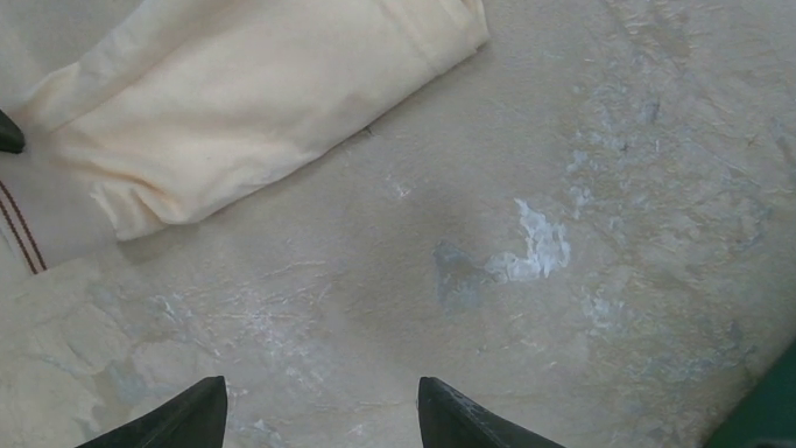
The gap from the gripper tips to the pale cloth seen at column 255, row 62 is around 5 inches.
